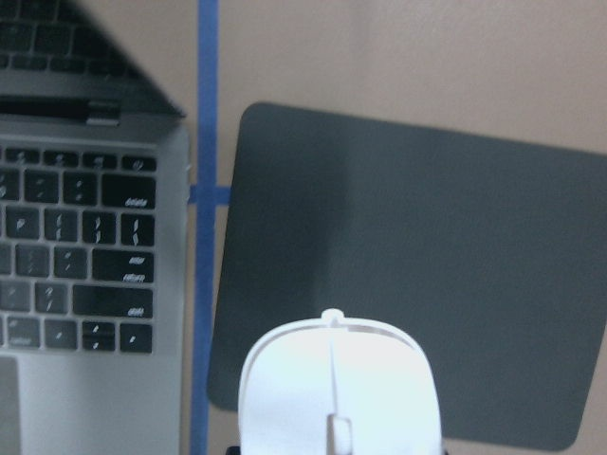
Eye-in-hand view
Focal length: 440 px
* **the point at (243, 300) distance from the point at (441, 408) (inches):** 5
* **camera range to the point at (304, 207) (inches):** 9
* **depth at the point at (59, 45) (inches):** 8
